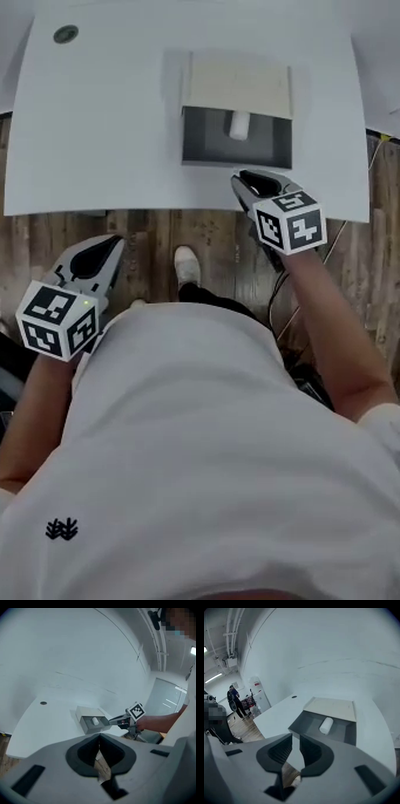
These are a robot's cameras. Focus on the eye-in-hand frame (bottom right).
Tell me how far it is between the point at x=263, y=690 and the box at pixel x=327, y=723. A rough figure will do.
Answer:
1.65 m or so.
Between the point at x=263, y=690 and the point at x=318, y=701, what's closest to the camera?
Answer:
That's the point at x=318, y=701.
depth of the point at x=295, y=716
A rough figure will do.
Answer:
Maybe 0.36 m.
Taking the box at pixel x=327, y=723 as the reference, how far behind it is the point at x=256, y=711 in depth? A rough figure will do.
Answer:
It's 1.48 m farther away.
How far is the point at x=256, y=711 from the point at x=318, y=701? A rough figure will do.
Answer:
Approximately 2.22 m.
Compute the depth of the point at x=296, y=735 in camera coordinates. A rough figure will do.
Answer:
Approximately 0.21 m.
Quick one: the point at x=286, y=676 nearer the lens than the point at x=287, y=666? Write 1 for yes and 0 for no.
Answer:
0
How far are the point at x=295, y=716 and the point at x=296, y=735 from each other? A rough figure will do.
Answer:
Roughly 0.15 m in a straight line.
